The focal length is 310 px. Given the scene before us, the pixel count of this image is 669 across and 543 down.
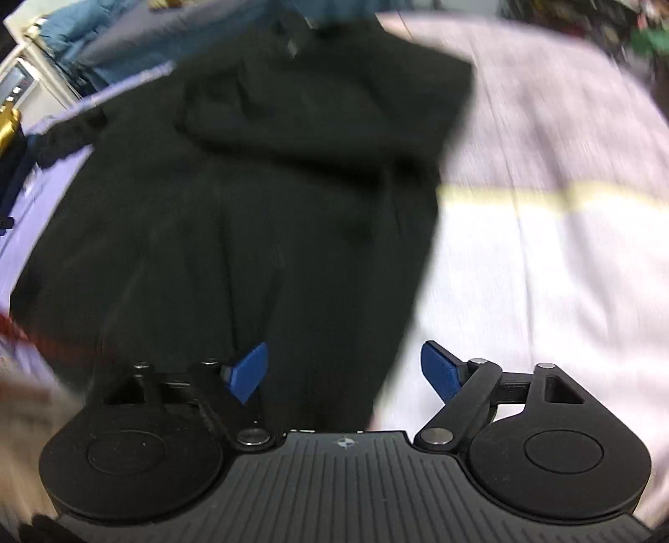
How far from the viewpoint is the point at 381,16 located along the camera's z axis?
427 millimetres

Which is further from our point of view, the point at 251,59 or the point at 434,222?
the point at 251,59

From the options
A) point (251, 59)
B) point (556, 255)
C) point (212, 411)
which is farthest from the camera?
point (251, 59)

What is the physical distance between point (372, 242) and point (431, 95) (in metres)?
0.19

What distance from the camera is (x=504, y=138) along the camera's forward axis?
28.7 cm

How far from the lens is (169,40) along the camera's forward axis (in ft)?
2.63

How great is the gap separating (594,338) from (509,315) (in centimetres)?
8.6

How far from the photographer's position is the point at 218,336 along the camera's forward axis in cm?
28.1

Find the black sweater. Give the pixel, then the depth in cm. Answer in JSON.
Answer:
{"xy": [259, 200], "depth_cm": 32.2}

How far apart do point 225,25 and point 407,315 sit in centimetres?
110.4

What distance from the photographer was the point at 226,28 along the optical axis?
745mm

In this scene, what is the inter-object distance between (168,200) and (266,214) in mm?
154

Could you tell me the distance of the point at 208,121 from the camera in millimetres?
368

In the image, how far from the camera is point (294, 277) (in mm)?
286

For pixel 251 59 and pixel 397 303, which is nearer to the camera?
pixel 397 303

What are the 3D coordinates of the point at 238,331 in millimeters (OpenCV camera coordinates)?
(-96, 47, 280)

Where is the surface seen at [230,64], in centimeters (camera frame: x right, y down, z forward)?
(-17.6, -34.4, 38.5)

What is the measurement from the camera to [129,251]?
33.2cm
